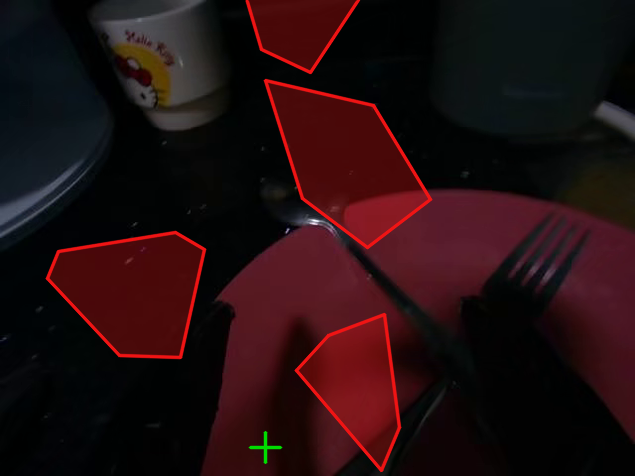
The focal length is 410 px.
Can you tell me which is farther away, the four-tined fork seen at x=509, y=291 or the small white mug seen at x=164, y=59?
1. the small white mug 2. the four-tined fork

1. the small white mug

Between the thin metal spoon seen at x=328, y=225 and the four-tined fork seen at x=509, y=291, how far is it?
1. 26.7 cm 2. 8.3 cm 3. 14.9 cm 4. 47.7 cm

2. 8.3 cm

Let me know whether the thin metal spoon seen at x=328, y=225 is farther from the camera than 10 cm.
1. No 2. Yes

2. Yes

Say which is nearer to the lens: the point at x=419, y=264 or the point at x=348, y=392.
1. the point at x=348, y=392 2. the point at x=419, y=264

1. the point at x=348, y=392

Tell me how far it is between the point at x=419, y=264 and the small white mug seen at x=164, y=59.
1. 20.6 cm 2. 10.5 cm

1. 20.6 cm

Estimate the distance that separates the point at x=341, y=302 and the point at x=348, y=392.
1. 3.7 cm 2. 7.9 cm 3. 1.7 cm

1. 3.7 cm

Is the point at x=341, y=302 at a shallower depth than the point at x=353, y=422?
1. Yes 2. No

2. No

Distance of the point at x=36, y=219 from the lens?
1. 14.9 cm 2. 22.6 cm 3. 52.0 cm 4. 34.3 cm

2. 22.6 cm

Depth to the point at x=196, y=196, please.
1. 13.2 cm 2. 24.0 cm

2. 24.0 cm

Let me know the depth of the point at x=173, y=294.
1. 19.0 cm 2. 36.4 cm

1. 19.0 cm

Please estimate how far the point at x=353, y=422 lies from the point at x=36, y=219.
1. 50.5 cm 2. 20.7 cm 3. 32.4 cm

2. 20.7 cm

